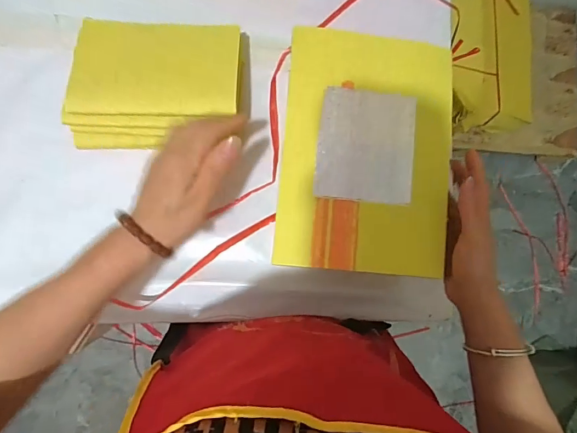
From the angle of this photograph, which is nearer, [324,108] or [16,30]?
[324,108]

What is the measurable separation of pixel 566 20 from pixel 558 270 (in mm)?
906

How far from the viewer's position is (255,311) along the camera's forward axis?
483 millimetres

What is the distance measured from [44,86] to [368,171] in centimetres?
38.6

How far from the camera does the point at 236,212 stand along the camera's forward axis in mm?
475

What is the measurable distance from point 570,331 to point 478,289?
1457mm

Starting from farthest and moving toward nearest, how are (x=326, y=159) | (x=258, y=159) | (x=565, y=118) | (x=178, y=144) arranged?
(x=565, y=118) > (x=258, y=159) > (x=326, y=159) > (x=178, y=144)

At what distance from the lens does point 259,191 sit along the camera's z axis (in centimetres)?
47.7

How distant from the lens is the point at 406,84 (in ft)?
1.23

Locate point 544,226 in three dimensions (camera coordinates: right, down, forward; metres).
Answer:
(0.951, 0.035, 1.415)

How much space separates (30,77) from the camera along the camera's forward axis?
483 mm

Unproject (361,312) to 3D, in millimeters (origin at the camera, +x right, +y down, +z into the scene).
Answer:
(89, 116, 479)

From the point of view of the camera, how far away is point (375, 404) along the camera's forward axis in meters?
0.22

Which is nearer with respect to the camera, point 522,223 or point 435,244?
point 435,244

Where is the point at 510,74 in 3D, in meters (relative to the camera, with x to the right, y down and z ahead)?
(0.683, -0.435, 1.177)

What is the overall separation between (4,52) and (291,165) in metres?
0.37

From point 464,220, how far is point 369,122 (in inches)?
4.98

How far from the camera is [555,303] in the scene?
1430mm

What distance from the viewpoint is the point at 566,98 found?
1337mm

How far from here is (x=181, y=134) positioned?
0.34 meters

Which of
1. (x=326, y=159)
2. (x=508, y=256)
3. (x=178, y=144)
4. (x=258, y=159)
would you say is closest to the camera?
(x=178, y=144)

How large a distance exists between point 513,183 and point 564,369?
65.2cm

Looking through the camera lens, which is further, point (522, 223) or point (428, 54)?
point (522, 223)
